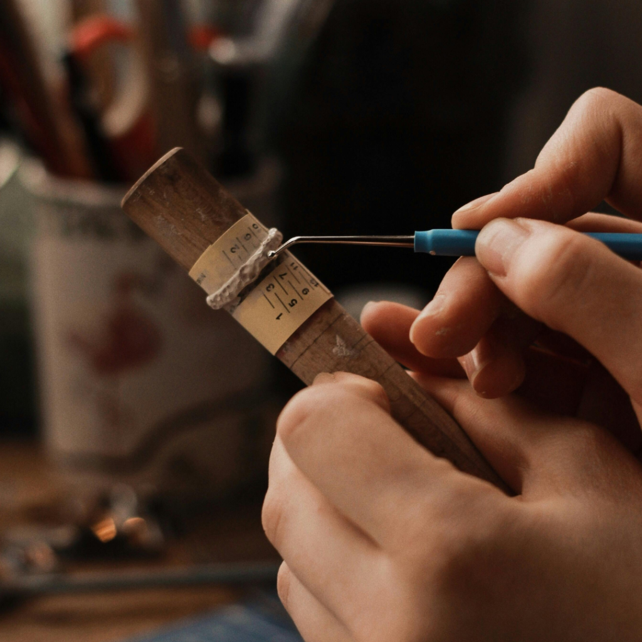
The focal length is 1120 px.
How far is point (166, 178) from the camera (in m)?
0.25
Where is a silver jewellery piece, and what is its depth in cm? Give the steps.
Location: (245, 274)
Edge pixels: (215, 310), (279, 232)
Apparent span = √((279 − 215)² + (310 − 232)²) = 101 px
Real span ≈ 2.3 cm
Distance = focal length × real span ÷ apparent span = 1120 × 2.3 ÷ 101 = 25.5 cm
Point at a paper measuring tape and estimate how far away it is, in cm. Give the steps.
Location: (270, 290)
Edge pixels: (215, 242), (302, 322)
Apparent span = √((302 − 215)² + (322 − 242)²) = 118 px
Real span ≈ 2.7 cm
Distance = focal length × real span ÷ apparent span = 1120 × 2.7 ÷ 118 = 25.6 cm
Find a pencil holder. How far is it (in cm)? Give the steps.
Location: (138, 355)
Edge pixels: (30, 163), (217, 497)
Apparent span = √((217 − 30)² + (497 − 163)²) = 383 px
Real span ≈ 15.3 cm
Distance = focal length × real span ÷ apparent span = 1120 × 15.3 ÷ 383 = 44.7 cm
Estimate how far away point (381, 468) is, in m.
0.23
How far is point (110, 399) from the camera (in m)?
0.45
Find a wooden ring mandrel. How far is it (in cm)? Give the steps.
Location: (315, 343)
Edge pixels: (144, 177), (510, 491)
Apparent span = √((510 − 144)² + (491 − 177)²) = 482 px
Real span ≈ 11.3 cm
Distance = focal length × real span ÷ apparent span = 1120 × 11.3 ÷ 482 = 26.3 cm
